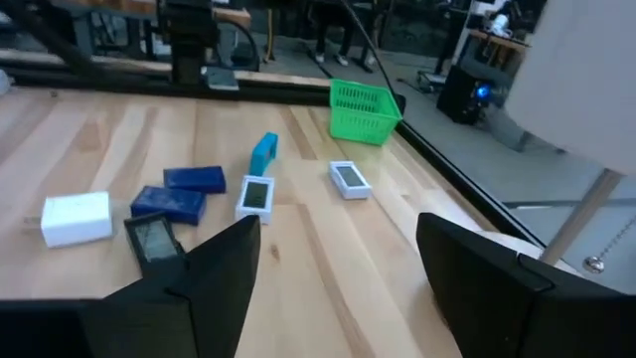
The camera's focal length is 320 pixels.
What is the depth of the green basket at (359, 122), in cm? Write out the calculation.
Real span ≈ 11.0 cm
Opposite edges: (330, 107), (401, 120)
Span in the image = sqrt((401 - 330)^2 + (120 - 107)^2) = 72 px
Depth = focal length * real span / span in the image = 320 * 11.0 / 72 = 48.9 cm
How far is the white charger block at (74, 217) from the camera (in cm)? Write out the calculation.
Real span ≈ 4.1 cm
Opposite edges: (72, 195), (78, 243)
Span in the image = sqrt((78 - 72)^2 + (243 - 195)^2) = 48 px
Depth = focal length * real span / span in the image = 320 * 4.1 / 48 = 27.3 cm
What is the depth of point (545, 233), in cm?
193.8
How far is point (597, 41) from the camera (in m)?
0.150
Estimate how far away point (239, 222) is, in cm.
9.9
